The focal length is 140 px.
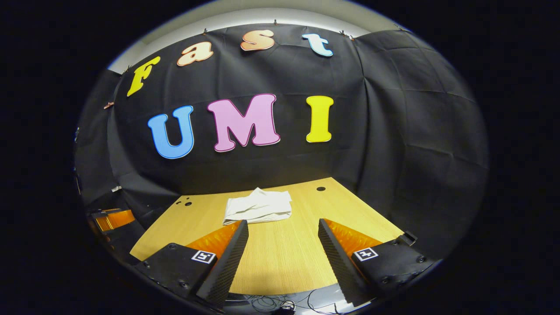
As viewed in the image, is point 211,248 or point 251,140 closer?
point 211,248

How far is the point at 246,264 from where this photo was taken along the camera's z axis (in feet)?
1.066

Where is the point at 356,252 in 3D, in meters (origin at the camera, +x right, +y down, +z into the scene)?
(0.051, 0.070, 0.065)

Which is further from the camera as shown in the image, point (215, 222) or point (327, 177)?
point (327, 177)

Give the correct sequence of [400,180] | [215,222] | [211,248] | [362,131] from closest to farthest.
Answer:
[211,248]
[215,222]
[400,180]
[362,131]

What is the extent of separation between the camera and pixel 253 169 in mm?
844

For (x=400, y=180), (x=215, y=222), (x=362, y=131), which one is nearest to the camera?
(x=215, y=222)

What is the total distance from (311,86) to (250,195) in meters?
0.839

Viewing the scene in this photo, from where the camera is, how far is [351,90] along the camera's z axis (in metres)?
0.840

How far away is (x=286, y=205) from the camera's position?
25.21 inches

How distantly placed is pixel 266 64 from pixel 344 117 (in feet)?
2.158

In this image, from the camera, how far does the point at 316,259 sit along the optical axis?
1.087 feet

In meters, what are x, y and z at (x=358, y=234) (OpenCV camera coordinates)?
(0.070, 0.075, 0.097)

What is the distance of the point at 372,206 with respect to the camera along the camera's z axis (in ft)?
2.744

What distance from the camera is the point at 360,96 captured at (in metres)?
0.867

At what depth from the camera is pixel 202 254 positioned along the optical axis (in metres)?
0.063

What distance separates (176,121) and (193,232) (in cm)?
68.2

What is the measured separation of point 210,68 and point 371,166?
1.263 meters

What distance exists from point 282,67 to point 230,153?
679 millimetres

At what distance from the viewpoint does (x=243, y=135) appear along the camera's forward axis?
29.17 inches

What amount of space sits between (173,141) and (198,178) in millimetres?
320

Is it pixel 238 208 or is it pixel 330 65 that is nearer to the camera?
pixel 238 208

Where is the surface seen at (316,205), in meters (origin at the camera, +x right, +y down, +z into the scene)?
(0.181, 0.254, 0.662)
